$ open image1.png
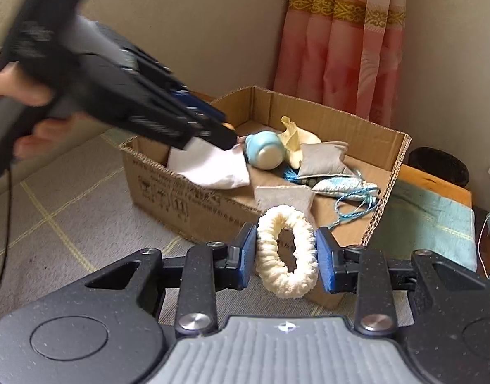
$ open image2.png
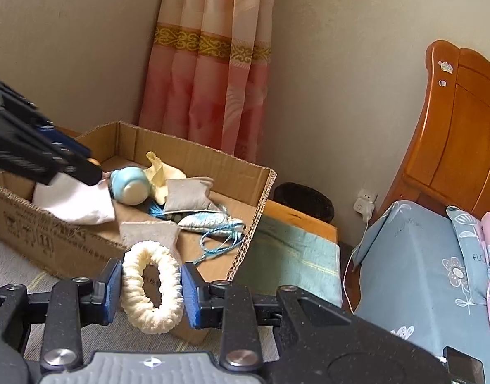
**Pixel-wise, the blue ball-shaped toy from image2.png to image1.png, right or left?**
Right.

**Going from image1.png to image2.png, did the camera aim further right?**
Yes.

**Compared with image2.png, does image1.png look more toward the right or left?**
Left.

